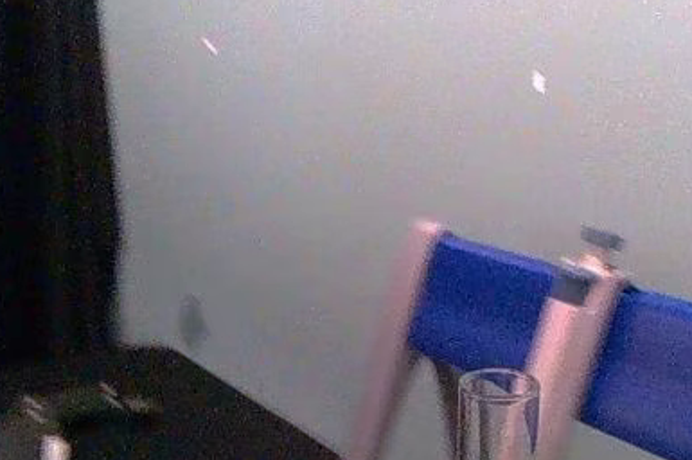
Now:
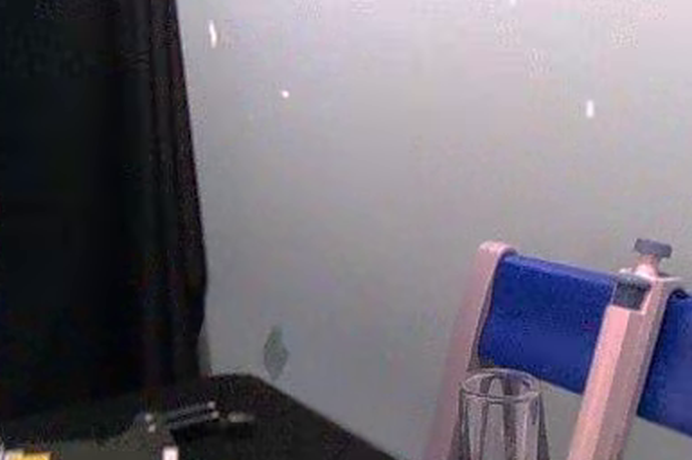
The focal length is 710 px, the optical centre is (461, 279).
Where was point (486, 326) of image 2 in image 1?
[418, 310]
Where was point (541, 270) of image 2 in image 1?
[480, 255]
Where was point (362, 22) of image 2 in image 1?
out of view
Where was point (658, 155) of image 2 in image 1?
[609, 135]
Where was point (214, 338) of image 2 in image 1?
[128, 299]
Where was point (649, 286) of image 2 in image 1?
[596, 280]
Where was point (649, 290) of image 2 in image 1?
[596, 284]
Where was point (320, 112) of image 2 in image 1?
[247, 68]
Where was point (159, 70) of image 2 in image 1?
[68, 11]
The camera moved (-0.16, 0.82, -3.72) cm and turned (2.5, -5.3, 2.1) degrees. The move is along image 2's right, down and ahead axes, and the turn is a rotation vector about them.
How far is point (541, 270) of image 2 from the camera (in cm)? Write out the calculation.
Same point in image 1: (480, 255)
Lens distortion: small
Corrected for the turn = (480, 255) rotated by (-2.5, 5.3, -2.1) degrees = (546, 284)
Disparity in y = 284 - 270 = 14 px
Pixels from centre = 284 - 279 = 5 px
Depth = (focal length * move down - pixels from centre * move ahead) / disparity = (710 * 0.82 - 5 * (-3.72)) / 14 = (582.2 - (-18.6)) / 14 = 600.8 / 14 = 42.9 cm
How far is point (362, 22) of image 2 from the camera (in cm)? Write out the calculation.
Same point in image 1: out of view, so can't triangulate
Depth by eye: about 69.1 cm
